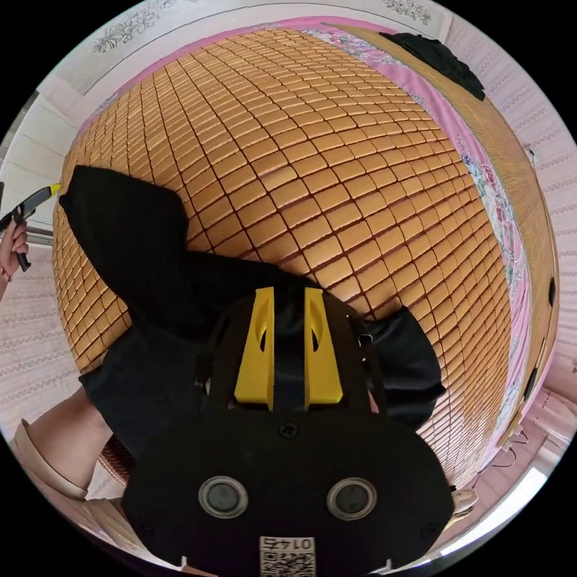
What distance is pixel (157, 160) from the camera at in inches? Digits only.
6.1
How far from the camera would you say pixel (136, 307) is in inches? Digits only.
6.4
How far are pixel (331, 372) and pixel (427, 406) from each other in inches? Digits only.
9.7
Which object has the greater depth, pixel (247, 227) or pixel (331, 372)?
pixel (247, 227)
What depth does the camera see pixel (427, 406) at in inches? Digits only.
6.7
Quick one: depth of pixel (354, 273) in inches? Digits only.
6.7
